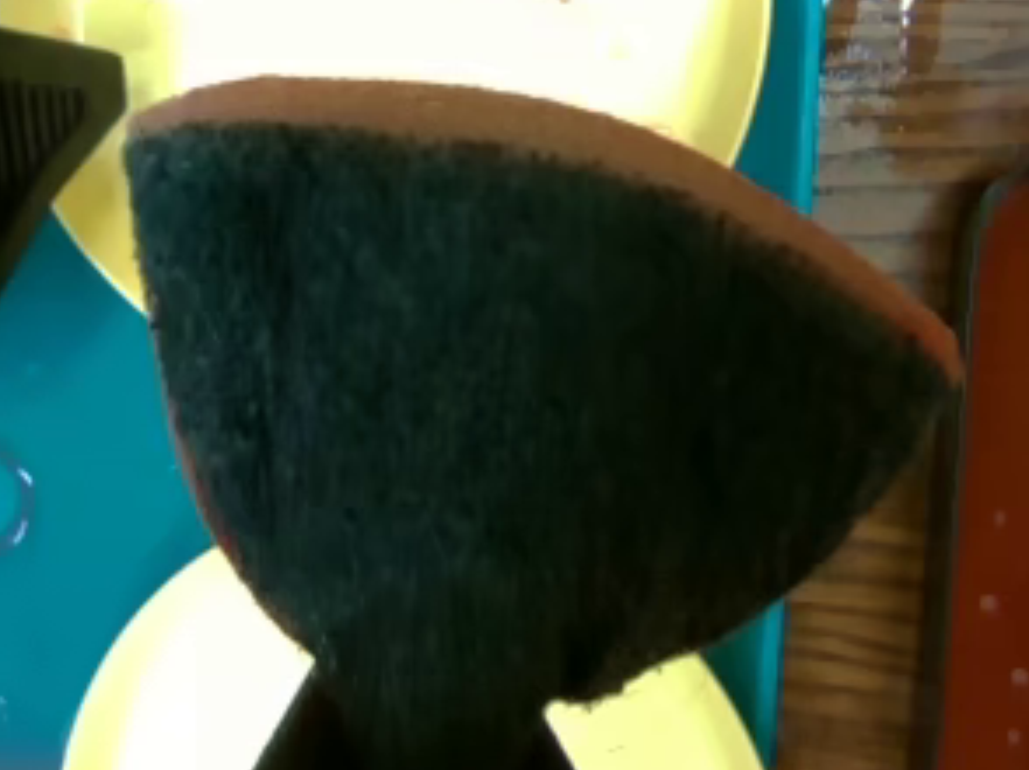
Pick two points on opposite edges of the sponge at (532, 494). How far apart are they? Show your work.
Physical span ≈ 4.6 cm
Opposite edges: (201, 509), (887, 480)
Apparent span = sqrt((887 - 201)^2 + (509 - 480)^2) = 687 px
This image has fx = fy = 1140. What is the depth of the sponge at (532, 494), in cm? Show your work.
Depth = focal length * physical span / apparent span = 1140 * 4.6 / 687 = 7.6 cm
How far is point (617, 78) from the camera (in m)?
0.272
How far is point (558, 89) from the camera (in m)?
0.276
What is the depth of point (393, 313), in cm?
7.2
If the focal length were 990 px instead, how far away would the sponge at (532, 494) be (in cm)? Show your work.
Depth = focal length * physical span / apparent span = 990 * 4.6 / 687 = 6.6 cm
